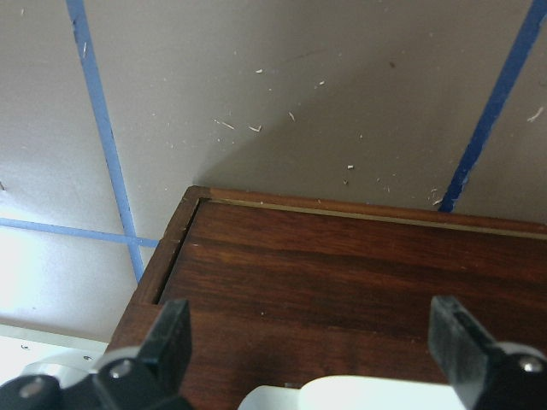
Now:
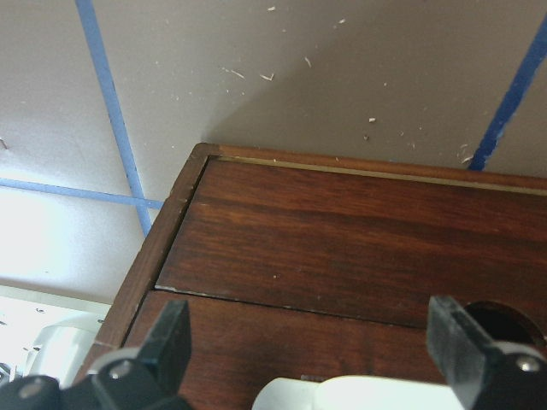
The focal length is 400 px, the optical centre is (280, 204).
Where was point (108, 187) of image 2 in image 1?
[102, 226]
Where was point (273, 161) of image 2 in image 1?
[261, 203]
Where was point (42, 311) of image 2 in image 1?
[27, 348]
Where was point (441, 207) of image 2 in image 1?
[414, 246]
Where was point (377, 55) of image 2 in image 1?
[353, 112]
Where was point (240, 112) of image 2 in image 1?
[230, 158]
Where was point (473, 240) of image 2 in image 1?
[443, 277]
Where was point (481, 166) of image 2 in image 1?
[450, 208]
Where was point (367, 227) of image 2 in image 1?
[347, 266]
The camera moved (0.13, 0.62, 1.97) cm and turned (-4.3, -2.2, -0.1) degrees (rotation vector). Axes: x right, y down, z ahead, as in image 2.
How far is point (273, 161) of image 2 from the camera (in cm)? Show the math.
Match in image 1: (261, 203)
Lens distortion: small
Without the rotation = (261, 203) rotated by (4.3, 2.2, 0.1) degrees = (276, 173)
Shift in y = 173 - 161 = 12 px
Pixels from centre = 173 - 204 = -31 px
Depth = (focal length × move down - pixels from centre × move ahead) / shift = (400 × 0.62 - (-31) × 1.97) / 12 = (248 - (-61.07)) / 12 = 309.07 / 12 = 25.8 cm
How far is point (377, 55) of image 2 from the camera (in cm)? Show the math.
Match in image 1: (353, 112)
Lens distortion: small
Without the rotation = (353, 112) rotated by (4.3, 2.2, 0.1) degrees = (371, 79)
Shift in y = 79 - 55 = 24 px
Pixels from centre = 79 - 204 = -125 px
Depth = (focal length × move down - pixels from centre × move ahead) / shift = (400 × 0.62 - (-125) × 1.97) / 24 = (248 - (-246.25)) / 24 = 494.25 / 24 = 20.6 cm
